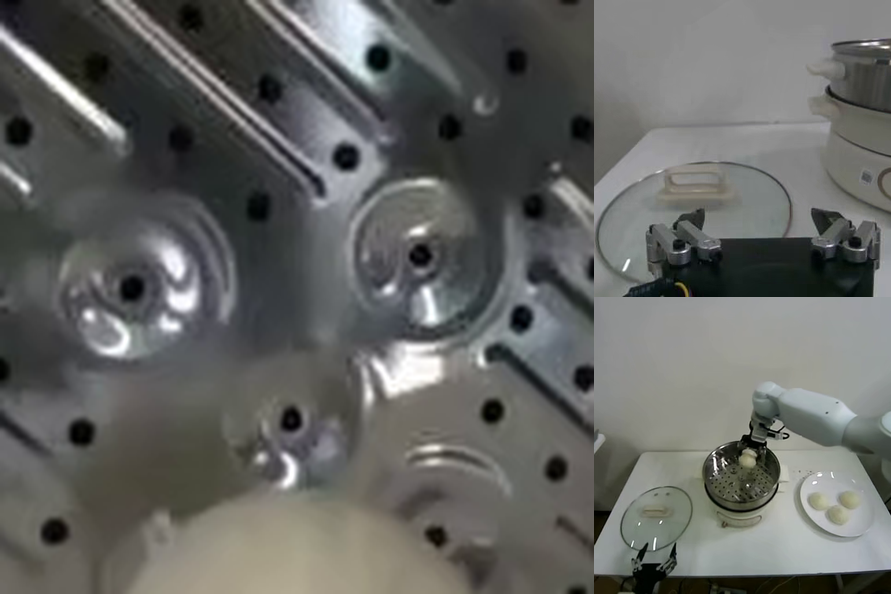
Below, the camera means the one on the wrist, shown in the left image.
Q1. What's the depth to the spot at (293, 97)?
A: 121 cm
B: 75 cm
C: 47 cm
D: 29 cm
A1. D: 29 cm

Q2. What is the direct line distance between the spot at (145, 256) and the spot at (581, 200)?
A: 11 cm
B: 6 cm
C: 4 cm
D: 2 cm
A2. A: 11 cm

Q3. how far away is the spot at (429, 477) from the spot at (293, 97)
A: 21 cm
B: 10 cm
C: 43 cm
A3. B: 10 cm

